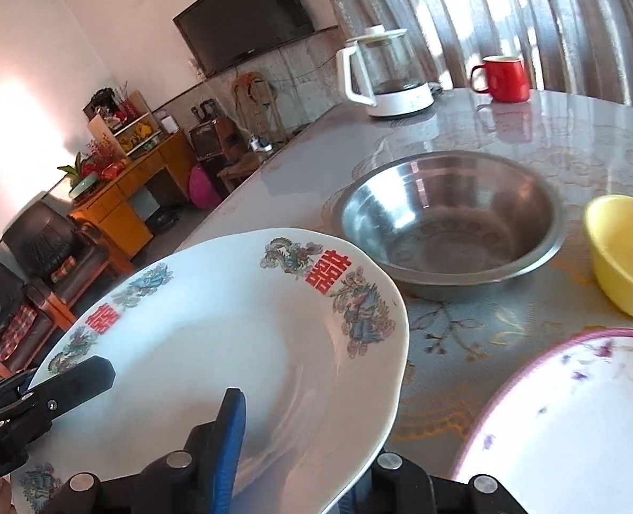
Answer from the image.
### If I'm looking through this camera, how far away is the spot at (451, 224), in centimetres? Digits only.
26.5

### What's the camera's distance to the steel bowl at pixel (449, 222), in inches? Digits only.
10.5

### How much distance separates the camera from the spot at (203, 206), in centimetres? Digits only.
270.2

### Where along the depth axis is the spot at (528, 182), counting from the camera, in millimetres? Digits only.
206

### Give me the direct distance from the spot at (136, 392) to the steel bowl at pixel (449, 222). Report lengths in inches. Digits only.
10.5

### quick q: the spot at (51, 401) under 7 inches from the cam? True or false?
True

